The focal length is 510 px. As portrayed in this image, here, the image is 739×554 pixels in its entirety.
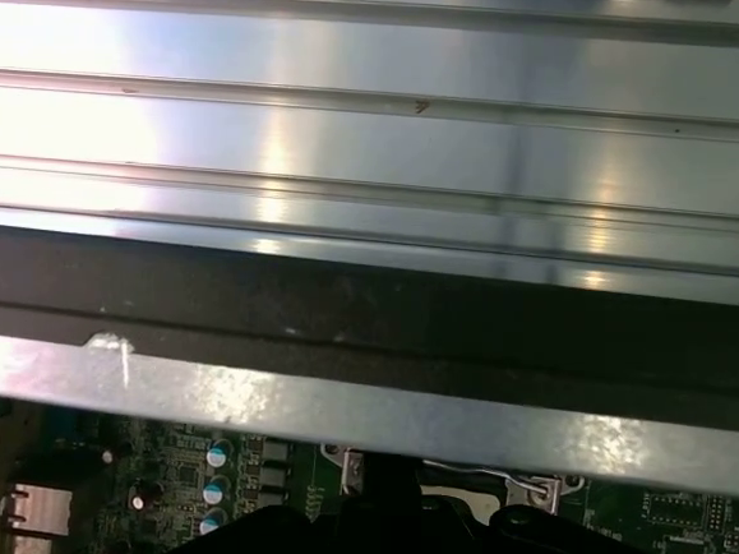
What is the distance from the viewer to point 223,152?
235mm

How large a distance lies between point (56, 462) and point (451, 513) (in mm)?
170

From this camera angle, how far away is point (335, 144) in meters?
0.233

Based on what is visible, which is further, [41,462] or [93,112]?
[93,112]

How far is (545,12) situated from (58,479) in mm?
279

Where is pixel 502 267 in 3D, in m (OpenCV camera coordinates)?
(0.060, -0.004, 0.231)

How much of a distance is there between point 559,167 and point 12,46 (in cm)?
26.3

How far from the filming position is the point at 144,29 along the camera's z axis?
232mm

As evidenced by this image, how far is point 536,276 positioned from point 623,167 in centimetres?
6.1

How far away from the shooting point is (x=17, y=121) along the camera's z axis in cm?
23.8

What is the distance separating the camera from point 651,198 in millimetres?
225

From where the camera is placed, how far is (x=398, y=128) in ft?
0.757

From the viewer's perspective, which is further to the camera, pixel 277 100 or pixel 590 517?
pixel 277 100

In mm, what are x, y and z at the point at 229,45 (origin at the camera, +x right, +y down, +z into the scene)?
(-65, -107, 231)

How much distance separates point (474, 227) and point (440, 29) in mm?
90

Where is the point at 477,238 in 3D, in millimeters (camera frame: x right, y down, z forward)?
(49, -18, 231)

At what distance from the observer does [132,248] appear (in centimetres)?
5.1

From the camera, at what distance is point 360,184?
0.233 metres

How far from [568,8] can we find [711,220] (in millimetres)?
113

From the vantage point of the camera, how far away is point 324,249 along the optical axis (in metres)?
0.235

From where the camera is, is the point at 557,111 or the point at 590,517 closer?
the point at 590,517
